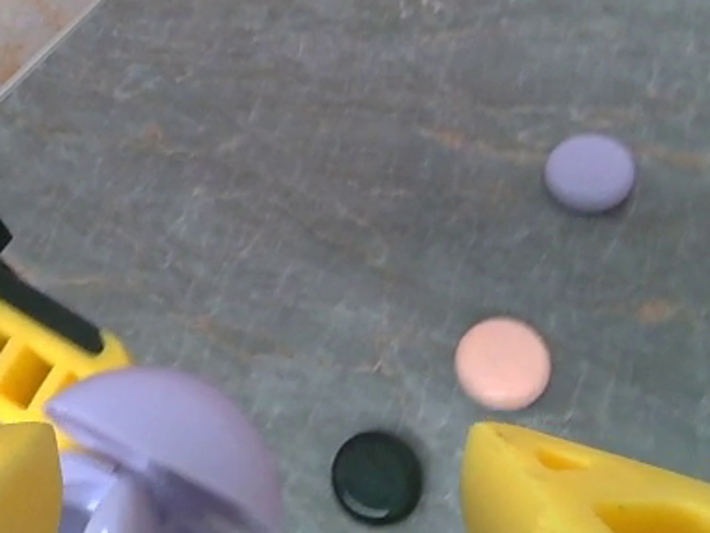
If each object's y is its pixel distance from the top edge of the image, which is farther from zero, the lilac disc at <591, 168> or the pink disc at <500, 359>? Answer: The pink disc.
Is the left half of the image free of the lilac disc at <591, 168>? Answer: Yes.
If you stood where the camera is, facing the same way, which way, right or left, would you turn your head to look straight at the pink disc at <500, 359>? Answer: Right.
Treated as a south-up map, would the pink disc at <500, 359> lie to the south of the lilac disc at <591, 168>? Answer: No.
